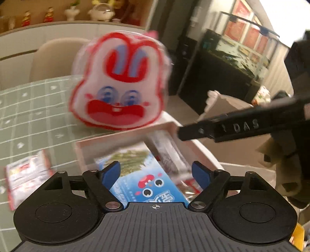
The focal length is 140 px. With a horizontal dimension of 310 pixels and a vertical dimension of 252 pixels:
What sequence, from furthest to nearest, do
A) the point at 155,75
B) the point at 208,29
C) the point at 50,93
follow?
the point at 208,29
the point at 50,93
the point at 155,75

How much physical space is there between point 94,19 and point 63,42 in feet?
1.942

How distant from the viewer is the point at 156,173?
0.216m

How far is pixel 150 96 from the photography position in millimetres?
297

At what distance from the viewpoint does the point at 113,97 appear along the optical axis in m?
0.263

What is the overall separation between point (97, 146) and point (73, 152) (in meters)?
0.080

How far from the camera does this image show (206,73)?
6.320ft

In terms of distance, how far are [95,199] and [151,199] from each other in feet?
0.428

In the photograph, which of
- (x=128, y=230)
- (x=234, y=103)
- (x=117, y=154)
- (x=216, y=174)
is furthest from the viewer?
(x=234, y=103)

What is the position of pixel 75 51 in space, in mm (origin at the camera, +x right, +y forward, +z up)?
(-402, 582, 383)

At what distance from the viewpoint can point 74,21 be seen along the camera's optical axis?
745 mm

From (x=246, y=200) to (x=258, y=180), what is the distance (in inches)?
1.07

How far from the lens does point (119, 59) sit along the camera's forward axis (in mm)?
231

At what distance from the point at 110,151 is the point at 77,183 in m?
0.156

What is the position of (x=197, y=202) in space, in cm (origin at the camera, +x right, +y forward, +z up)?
(2.1, 6.3, -3.6)

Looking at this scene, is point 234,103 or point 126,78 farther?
point 234,103

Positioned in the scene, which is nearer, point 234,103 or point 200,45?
point 234,103

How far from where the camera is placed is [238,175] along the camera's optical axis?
1.067 ft

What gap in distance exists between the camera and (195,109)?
222.5 cm

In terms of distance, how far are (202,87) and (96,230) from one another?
87.55 inches

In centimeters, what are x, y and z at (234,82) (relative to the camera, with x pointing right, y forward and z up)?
(103.1, 164.1, 59.2)

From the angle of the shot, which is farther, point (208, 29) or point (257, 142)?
point (208, 29)

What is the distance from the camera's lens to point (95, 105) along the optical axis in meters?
0.260
